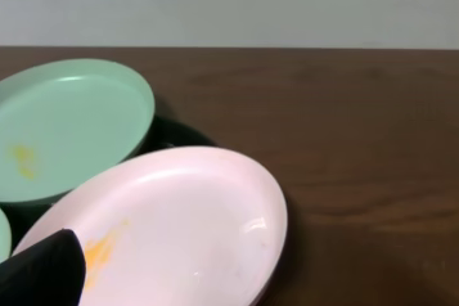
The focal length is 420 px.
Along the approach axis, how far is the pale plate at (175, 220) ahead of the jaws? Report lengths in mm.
about 167 mm
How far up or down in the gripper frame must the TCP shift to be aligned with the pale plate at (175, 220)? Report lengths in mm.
down: 129 mm
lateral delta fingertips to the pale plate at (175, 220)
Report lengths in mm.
left: 74 mm
